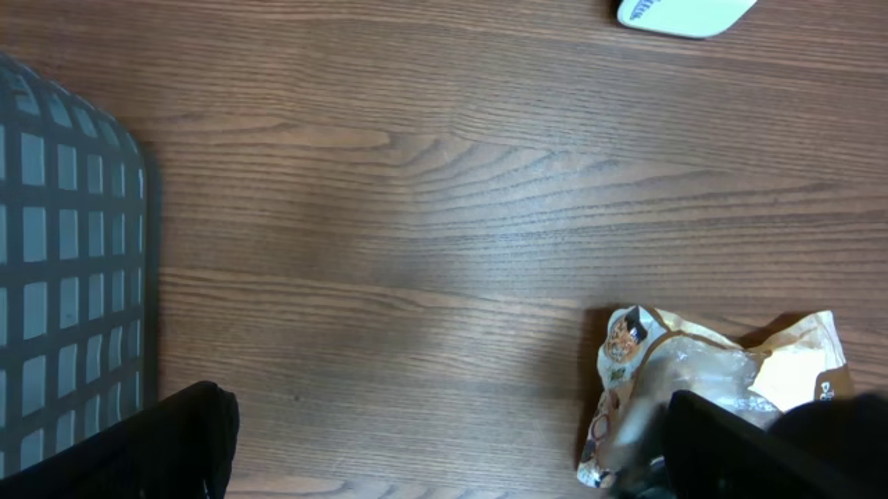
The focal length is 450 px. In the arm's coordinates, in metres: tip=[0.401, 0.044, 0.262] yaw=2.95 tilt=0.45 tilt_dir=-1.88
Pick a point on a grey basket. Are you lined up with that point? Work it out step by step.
Grey basket: at (75, 270)
Where the gripper would land: (425, 289)
Offset right in the picture ~ -0.188 m
Offset up in the picture ~ 0.020 m
Picture right, in the arm's axes = (cos(yaw), sin(yaw)) = (cos(2.95), sin(2.95)) = (-0.982, 0.190)
Picture up, in the arm's axes = (-sin(yaw), cos(yaw)) = (-0.190, -0.982)
Move = offset right * picture right + offset up * picture up = -0.188 * (-0.982, 0.190) + 0.020 * (-0.190, -0.982) = (0.181, -0.055) m
Goal = tip + move = (0.401, 0.044) + (0.181, -0.055) = (0.582, -0.011) m
Distance to move = sqrt(0.181**2 + (-0.055)**2) = 0.189 m
Lined up (within 0.02 m)? 0.189 >= 0.02, so no
